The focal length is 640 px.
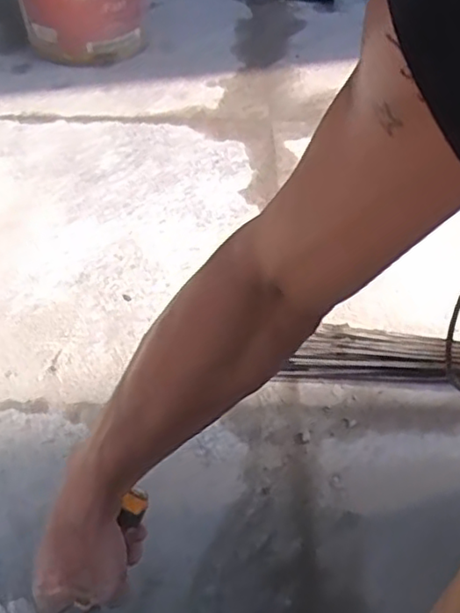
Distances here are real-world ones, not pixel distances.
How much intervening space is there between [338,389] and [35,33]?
887mm

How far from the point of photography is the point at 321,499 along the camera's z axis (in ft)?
2.173

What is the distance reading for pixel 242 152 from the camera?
1051 mm

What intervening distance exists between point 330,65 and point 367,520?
87.6 centimetres

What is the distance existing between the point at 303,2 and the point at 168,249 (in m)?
0.791

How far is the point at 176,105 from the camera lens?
1126 millimetres

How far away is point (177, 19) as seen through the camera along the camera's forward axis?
1280mm

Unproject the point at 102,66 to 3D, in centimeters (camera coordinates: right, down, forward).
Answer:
(-25.0, -46.9, 121.3)

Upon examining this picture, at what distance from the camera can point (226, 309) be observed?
1.262 ft

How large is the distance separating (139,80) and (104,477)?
0.930m

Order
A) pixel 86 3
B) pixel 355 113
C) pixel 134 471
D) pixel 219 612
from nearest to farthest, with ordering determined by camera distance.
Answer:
pixel 355 113 < pixel 134 471 < pixel 219 612 < pixel 86 3

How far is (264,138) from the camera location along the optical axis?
1.080 metres

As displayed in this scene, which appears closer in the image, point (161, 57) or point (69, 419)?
point (69, 419)

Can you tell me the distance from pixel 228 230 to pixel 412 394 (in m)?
0.352

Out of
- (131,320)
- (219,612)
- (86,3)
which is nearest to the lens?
(219,612)

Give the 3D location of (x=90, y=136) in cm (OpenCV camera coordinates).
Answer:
(-23.7, -28.9, 106.2)

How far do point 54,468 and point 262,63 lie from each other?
35.11 inches

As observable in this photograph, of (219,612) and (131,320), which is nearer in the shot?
(219,612)

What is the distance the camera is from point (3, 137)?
3.483ft

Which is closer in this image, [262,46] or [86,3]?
[86,3]

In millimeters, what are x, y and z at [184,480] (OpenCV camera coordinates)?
(-48, 181, 673)

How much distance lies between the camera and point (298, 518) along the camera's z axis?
64.8cm

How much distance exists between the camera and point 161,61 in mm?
1203
